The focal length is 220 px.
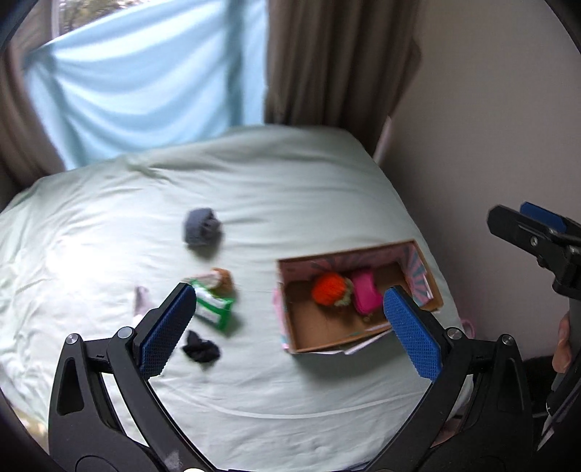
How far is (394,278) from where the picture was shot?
483 millimetres

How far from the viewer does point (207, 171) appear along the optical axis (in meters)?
0.645

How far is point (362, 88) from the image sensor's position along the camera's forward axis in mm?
760

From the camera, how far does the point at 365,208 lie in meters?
0.617

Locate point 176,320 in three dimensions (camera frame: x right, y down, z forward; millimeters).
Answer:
(-51, 43, 84)

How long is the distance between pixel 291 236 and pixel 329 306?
0.194m

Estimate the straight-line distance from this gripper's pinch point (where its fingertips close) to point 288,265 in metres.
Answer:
0.288

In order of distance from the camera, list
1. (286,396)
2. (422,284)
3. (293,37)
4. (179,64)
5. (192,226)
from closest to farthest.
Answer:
(286,396) < (422,284) < (192,226) < (293,37) < (179,64)

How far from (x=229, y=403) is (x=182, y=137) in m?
1.053

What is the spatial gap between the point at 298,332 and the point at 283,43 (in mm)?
797

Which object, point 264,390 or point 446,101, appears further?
point 446,101

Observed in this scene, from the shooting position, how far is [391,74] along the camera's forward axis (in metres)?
0.670

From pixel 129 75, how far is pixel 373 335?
1183mm

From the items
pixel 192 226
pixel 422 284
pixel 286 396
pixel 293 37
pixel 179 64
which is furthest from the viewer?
pixel 179 64

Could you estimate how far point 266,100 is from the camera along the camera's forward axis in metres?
0.742

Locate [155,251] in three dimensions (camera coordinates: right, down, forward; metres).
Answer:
(-0.338, 0.068, 0.483)

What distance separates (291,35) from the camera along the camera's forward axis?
0.512 m

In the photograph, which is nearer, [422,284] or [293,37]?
[422,284]

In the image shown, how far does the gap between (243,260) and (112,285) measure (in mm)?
353

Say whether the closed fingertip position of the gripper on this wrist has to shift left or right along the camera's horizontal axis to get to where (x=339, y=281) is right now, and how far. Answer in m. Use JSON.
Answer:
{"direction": "right", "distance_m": 0.095}

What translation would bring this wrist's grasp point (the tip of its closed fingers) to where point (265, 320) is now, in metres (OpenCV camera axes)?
(-0.050, 0.159, 0.292)

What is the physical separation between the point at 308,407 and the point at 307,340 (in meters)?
0.142

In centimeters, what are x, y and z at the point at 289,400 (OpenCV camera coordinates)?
(-0.1, 32.9, 32.4)

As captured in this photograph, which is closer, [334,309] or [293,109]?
[334,309]

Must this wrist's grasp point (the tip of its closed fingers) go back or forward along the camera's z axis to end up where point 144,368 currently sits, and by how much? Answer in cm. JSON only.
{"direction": "back", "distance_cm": 7.6}

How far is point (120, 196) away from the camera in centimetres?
56.5

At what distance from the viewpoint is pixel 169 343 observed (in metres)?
0.075
